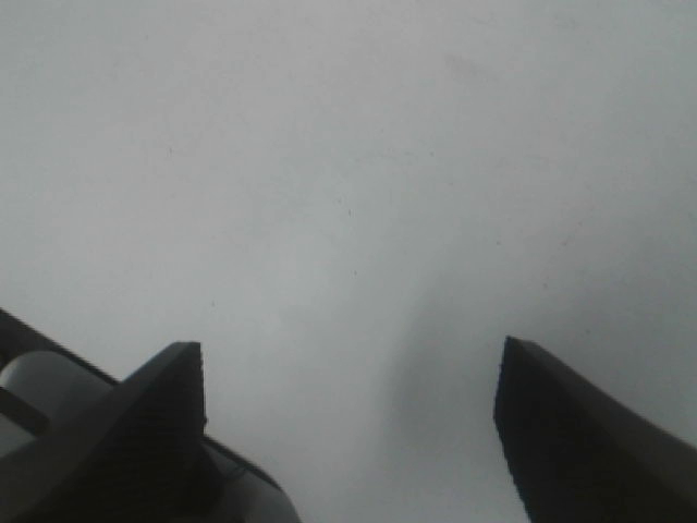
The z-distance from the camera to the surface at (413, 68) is 28.5 centimeters.
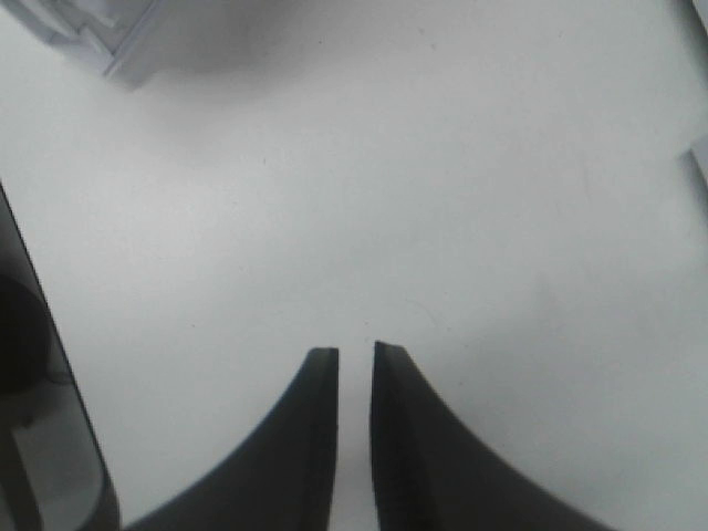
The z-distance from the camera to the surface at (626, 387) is 28.1 centimeters.
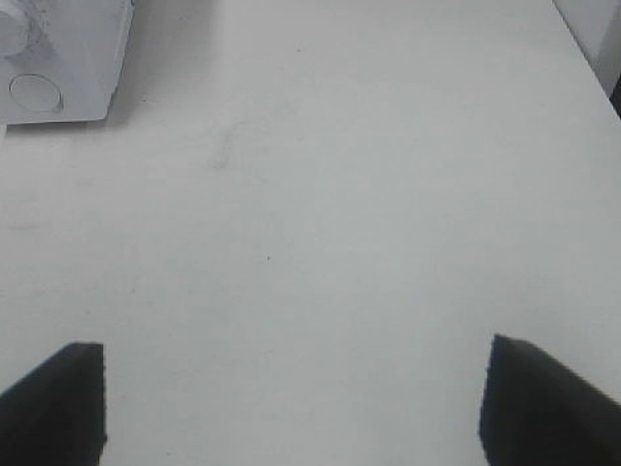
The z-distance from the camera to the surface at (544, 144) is 51.7 centimeters.
